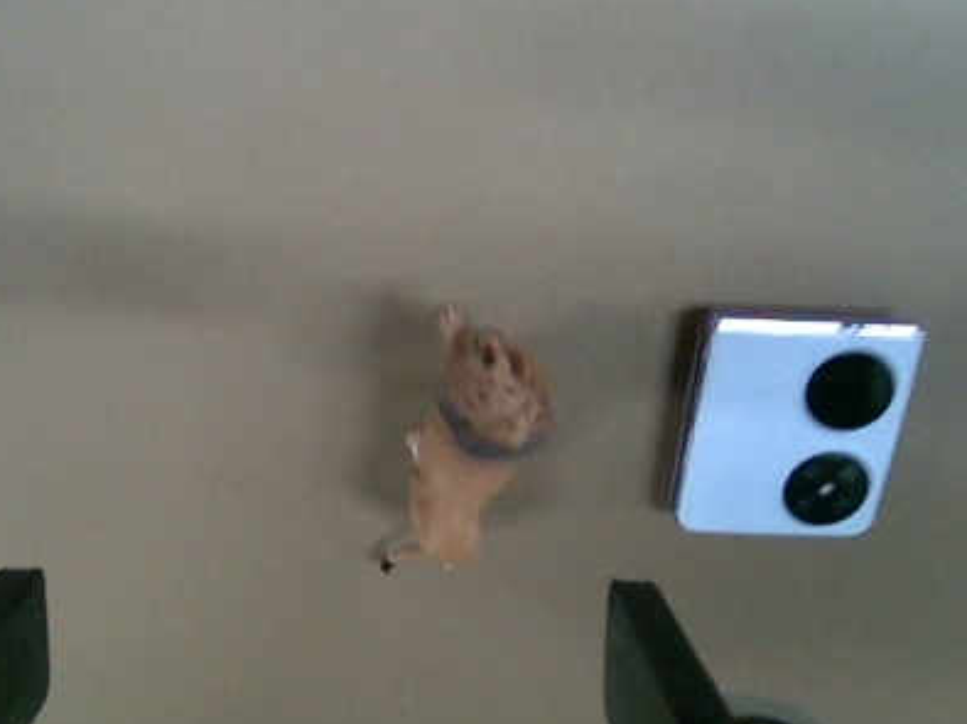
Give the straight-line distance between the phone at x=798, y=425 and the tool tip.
roughly 8.6 inches
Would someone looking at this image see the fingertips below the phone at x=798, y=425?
yes
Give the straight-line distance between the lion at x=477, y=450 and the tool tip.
roughly 4.5 inches
